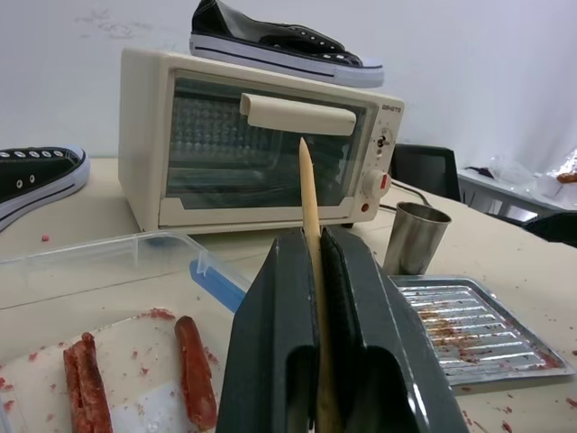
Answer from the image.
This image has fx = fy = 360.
- Depth of pixel column 157, row 348 from the viewer? Round it.
- about 0.25 metres
- At which pixel can you see the wooden skewer, and how far away, in m?
- column 306, row 179, 0.13 metres
